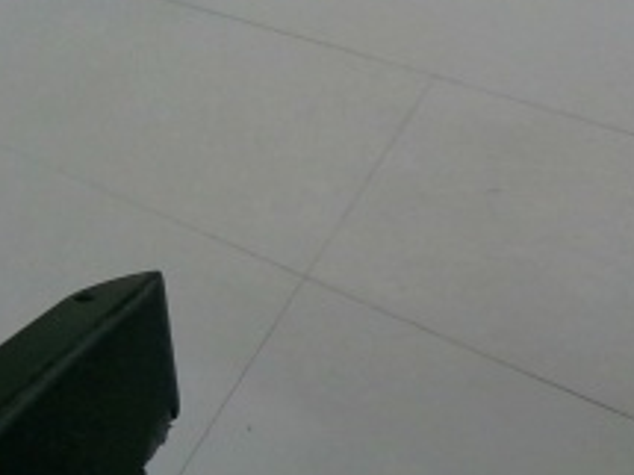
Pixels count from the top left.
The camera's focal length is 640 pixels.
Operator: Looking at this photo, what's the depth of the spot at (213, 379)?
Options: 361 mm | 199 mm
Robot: 199 mm
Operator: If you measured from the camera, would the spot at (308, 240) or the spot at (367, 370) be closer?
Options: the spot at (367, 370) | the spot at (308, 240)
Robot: the spot at (367, 370)
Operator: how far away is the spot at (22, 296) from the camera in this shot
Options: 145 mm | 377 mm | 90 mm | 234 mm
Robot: 234 mm
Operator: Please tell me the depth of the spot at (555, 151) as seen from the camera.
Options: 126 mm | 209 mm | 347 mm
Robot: 209 mm
